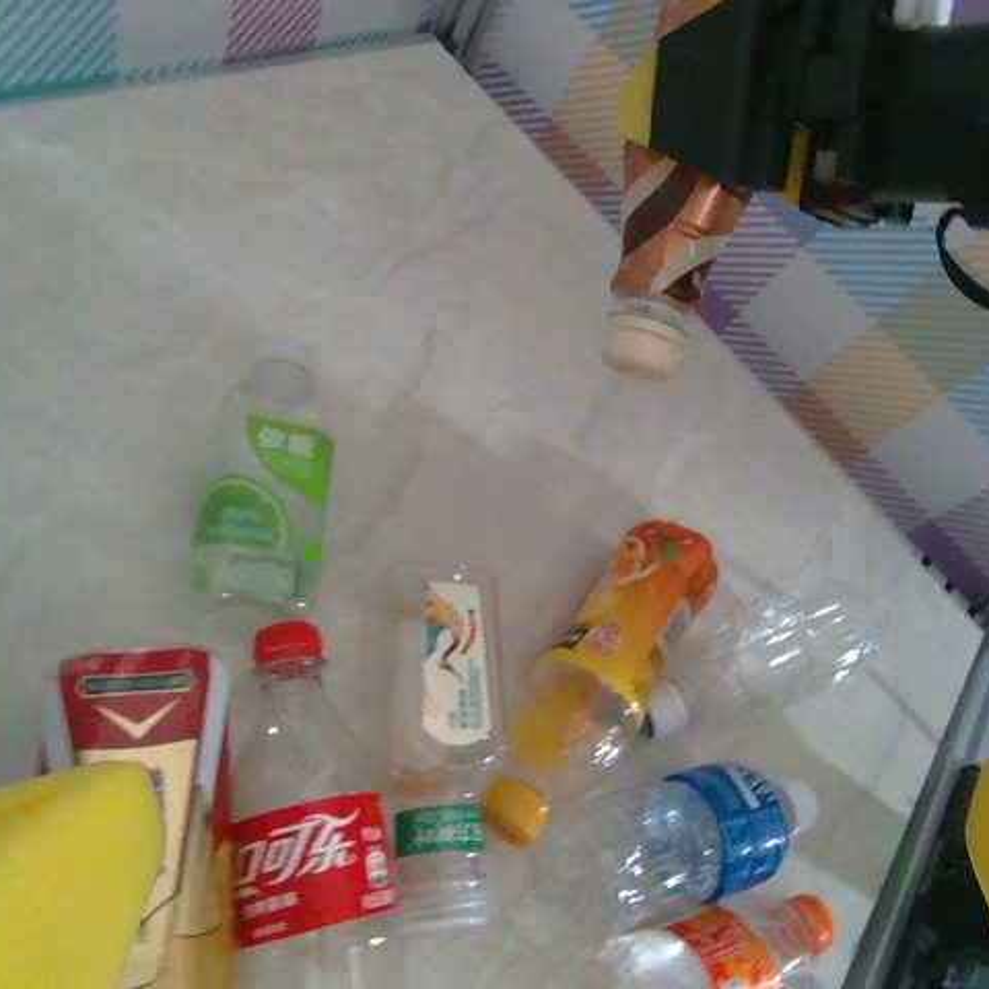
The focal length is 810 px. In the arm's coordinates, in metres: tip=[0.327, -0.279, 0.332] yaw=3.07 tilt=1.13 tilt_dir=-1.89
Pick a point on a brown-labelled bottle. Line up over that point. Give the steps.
Brown-labelled bottle: at (668, 217)
Where the gripper would land: (201, 987)
Offset right in the image ≈ 0.081 m
Offset up in the image ≈ 0.240 m
Image right, in the arm's axes = (cos(yaw), sin(yaw)) = (cos(3.07), sin(3.07)) = (-0.997, 0.072)
Image up, in the arm's axes = (-sin(yaw), cos(yaw)) = (-0.072, -0.997)
Move = offset right · image right + offset up · image up = 0.081 · (-0.997, 0.072) + 0.240 · (-0.072, -0.997) = (-0.098, -0.233) m
Goal = tip + move = (0.327, -0.279) + (-0.098, -0.233) = (0.229, -0.512) m
Distance to move = √((-0.098)² + (-0.233)²) = 0.253 m
Lined up already (within 0.02 m)? 0.253 ≥ 0.02, so no
